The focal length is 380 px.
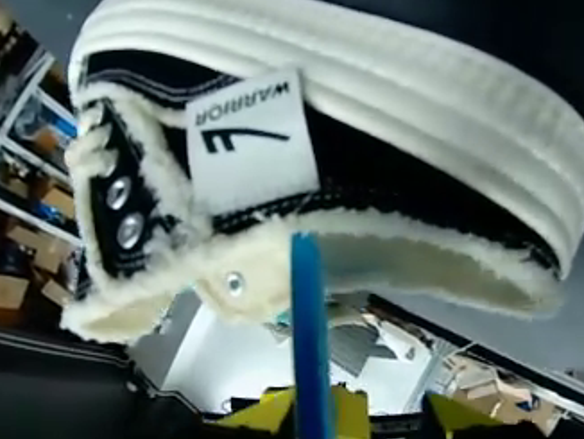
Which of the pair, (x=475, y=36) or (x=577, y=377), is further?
(x=577, y=377)

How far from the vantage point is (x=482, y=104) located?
0.259 feet

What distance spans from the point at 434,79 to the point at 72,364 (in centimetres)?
466.6

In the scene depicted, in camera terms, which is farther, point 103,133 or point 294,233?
point 103,133

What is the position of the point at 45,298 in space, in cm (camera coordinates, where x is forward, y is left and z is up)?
(300.7, 241.6, -67.7)

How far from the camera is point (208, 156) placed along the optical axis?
0.101 m

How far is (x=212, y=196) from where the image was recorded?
0.100 m

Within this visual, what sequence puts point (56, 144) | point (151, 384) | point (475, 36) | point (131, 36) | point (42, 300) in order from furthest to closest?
point (151, 384)
point (42, 300)
point (56, 144)
point (131, 36)
point (475, 36)

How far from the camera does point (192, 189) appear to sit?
10.3 centimetres

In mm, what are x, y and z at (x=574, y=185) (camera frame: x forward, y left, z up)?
(76, -71, 10)

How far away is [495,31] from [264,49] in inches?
2.47

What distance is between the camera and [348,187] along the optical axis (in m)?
0.089

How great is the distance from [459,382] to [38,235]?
9.530 feet

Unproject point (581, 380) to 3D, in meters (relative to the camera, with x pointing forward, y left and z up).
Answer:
(0.922, -0.981, -0.551)

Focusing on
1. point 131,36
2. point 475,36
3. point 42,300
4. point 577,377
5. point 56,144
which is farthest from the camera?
point 42,300

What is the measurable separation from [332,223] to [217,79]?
0.057 metres

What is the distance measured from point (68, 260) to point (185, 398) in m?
2.325

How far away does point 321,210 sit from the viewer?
87mm

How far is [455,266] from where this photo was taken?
0.118 m

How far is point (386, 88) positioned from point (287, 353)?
3699 mm

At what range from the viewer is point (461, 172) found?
8.0cm

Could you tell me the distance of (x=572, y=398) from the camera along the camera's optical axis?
2.988ft

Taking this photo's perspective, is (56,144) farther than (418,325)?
Yes
